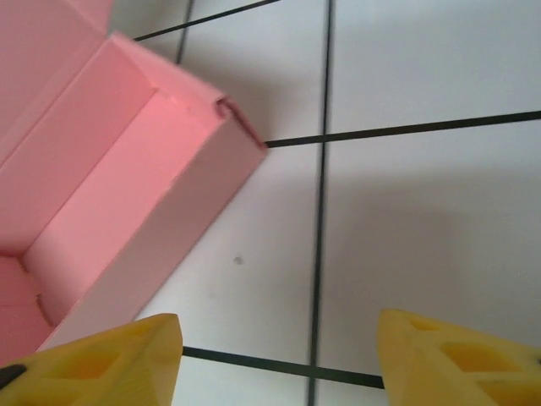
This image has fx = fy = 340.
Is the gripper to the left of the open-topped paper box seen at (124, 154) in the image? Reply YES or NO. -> NO
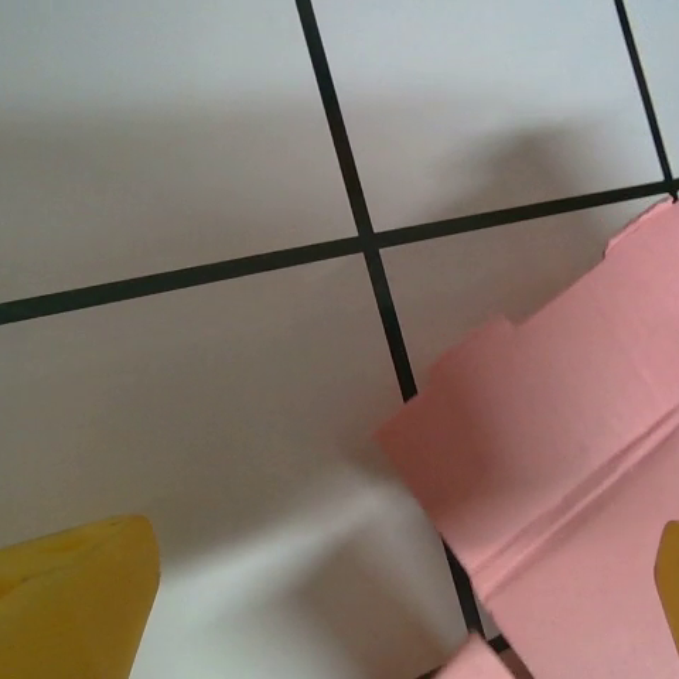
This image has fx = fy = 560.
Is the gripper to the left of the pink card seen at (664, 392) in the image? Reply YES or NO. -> YES
